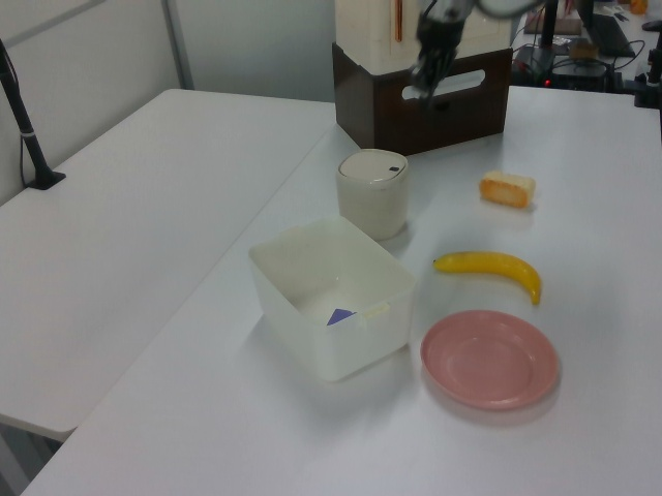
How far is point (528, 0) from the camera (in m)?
0.83
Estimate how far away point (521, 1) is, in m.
0.84
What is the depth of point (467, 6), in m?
0.97
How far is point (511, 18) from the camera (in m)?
0.87
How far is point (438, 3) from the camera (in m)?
0.96
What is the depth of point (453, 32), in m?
1.00
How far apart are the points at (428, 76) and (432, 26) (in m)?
0.10
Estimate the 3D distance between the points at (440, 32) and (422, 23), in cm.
3.4
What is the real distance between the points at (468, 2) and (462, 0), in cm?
1.3
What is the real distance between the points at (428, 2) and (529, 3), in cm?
18.0
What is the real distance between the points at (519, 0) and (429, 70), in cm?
24.1
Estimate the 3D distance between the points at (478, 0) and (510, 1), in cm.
4.5
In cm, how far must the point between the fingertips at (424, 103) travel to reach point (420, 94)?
2.9
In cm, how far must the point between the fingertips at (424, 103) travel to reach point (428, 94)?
2.9
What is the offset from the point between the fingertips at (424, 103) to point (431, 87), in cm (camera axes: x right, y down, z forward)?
0.6, -1.8, -4.5
